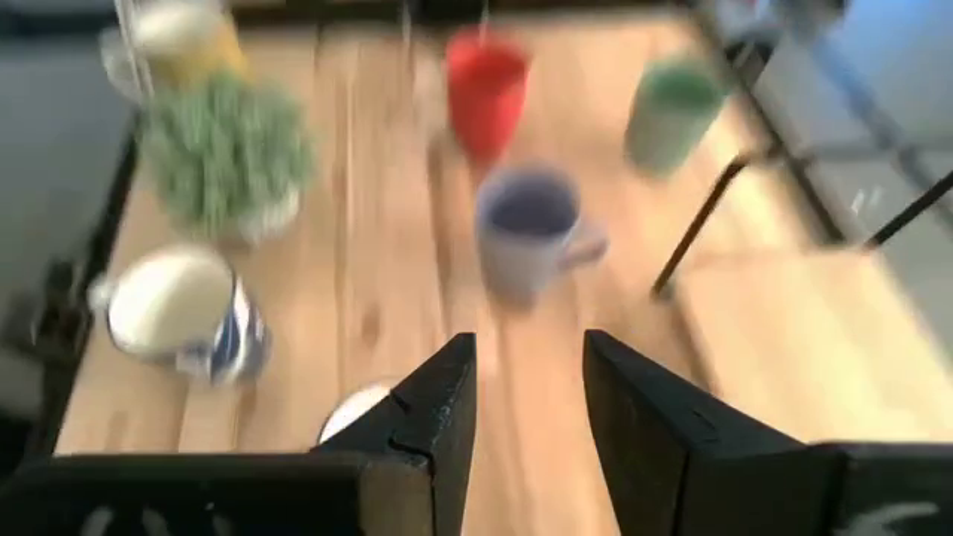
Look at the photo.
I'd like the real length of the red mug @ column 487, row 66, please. 0.130 metres
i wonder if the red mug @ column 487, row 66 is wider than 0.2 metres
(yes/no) No
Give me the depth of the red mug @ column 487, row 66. 0.495 metres
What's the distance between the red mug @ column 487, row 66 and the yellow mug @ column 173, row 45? 0.304 metres
